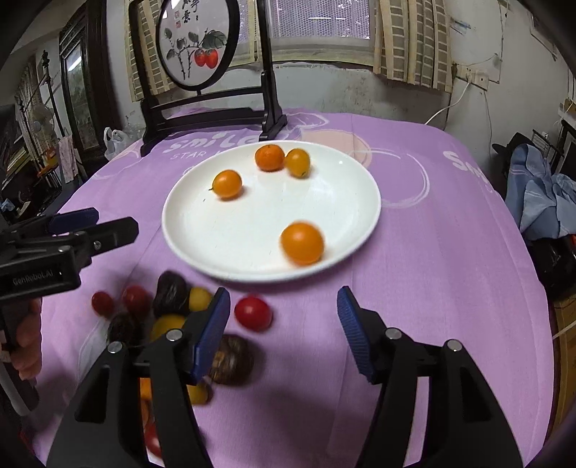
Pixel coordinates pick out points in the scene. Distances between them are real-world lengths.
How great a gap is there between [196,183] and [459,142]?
0.572 meters

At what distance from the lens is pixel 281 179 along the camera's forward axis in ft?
1.001

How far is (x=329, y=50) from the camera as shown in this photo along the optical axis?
2.312ft

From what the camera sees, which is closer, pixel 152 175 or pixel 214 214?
pixel 214 214

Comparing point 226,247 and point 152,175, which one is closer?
point 226,247

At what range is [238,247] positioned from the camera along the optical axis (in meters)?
0.225

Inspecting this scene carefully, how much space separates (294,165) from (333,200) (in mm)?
73

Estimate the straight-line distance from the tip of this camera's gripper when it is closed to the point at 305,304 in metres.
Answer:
0.060

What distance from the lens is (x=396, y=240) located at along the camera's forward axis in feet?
0.702

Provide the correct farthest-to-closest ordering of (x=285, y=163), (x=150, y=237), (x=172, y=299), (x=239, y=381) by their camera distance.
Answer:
(x=285, y=163) > (x=150, y=237) > (x=172, y=299) > (x=239, y=381)

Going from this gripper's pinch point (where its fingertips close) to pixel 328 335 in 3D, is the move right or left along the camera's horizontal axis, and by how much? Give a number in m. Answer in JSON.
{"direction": "right", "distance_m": 0.033}

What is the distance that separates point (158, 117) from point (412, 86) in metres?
0.998

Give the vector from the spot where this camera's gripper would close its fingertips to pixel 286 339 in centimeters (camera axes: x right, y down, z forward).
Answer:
(0.0, 4.6, 3.3)

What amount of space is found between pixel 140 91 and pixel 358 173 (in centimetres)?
114.9

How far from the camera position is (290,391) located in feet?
0.433

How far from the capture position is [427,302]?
0.531ft

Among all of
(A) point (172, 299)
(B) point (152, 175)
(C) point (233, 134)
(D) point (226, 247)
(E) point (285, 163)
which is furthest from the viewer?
(C) point (233, 134)

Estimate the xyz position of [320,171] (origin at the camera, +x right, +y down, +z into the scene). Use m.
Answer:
(0.050, -0.092, 0.304)

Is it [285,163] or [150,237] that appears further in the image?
[285,163]

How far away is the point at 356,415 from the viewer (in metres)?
0.112

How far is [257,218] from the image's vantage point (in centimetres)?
25.5

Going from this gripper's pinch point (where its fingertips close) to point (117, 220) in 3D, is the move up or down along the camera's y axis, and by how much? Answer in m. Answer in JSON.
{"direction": "up", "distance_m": 0.046}

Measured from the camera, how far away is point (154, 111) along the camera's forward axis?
0.440m

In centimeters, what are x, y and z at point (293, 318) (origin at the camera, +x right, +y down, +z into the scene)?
(0.7, 6.9, 17.4)

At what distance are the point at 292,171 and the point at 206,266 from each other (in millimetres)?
183

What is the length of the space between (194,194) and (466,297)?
0.347 metres

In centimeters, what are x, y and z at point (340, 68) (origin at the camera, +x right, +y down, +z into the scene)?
(24.0, -73.5, 74.9)
